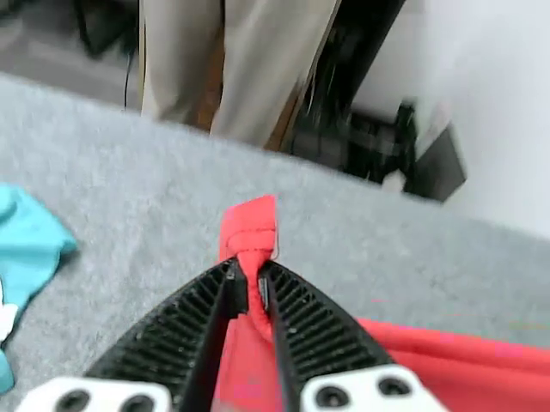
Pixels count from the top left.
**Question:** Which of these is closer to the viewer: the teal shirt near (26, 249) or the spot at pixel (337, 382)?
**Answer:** the spot at pixel (337, 382)

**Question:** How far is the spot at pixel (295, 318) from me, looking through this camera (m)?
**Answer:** 0.10 metres

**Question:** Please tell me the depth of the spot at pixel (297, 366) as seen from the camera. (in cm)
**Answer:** 8 centimetres

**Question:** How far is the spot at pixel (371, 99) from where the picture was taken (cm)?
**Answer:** 138 centimetres

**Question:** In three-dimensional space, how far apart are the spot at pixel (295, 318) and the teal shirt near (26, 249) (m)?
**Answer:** 0.42 metres

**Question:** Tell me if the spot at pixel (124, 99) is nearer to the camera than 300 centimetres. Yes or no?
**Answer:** yes

